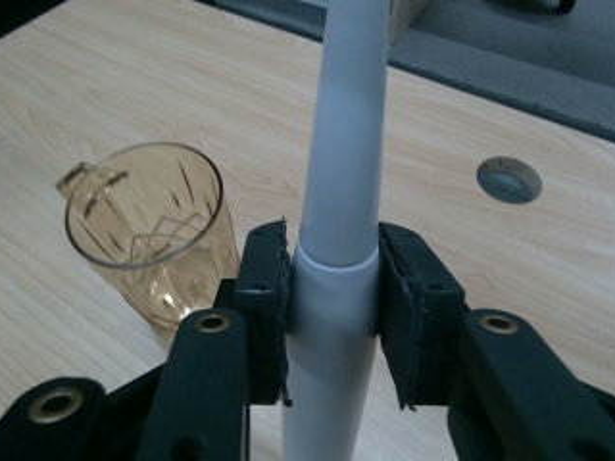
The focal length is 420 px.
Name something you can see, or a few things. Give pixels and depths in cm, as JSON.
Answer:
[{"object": "stick", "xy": [339, 221], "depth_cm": 8.3}, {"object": "mug", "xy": [148, 225], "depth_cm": 26.4}]

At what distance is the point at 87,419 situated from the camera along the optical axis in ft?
0.175

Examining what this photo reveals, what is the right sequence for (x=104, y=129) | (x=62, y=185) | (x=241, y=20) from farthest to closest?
(x=241, y=20) → (x=104, y=129) → (x=62, y=185)

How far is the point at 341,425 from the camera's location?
0.109 m

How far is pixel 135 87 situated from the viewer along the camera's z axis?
40.9 cm

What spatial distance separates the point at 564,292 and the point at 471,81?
3.994ft

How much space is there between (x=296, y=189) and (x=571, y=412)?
0.289 metres

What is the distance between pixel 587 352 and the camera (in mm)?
258

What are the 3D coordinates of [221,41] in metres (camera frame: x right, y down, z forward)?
(-0.093, -0.206, 0.450)

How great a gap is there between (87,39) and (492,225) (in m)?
0.461

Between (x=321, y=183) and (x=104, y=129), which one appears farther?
(x=104, y=129)

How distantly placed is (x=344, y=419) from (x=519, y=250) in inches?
9.43

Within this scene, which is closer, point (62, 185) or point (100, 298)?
point (62, 185)

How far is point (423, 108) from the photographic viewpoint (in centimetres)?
38.5

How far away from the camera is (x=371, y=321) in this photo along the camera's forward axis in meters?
0.093

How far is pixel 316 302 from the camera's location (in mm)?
88

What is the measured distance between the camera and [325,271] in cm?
8.6

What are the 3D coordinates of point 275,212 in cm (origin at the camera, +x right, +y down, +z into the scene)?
(-2.5, -1.4, 32.1)
